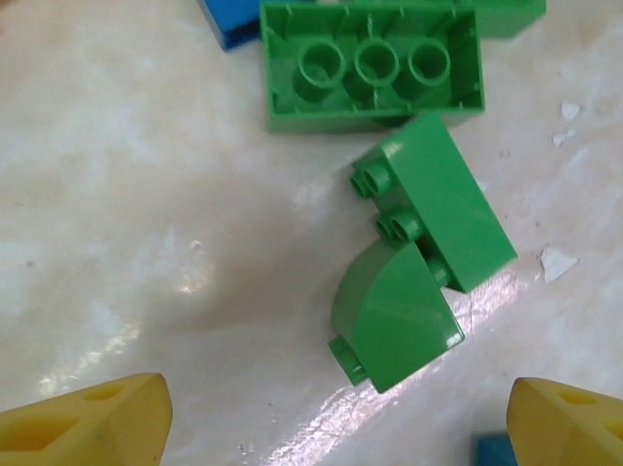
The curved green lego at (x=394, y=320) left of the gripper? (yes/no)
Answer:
No
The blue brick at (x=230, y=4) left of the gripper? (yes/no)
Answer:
Yes
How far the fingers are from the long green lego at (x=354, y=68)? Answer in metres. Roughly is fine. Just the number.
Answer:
0.09
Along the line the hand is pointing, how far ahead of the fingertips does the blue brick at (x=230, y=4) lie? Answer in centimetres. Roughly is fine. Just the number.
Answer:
7
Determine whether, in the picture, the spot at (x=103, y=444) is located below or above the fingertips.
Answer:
Below
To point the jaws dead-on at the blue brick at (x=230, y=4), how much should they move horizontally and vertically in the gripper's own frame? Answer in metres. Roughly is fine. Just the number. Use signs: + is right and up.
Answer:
-0.03, 0.08
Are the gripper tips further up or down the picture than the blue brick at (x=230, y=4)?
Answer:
Down
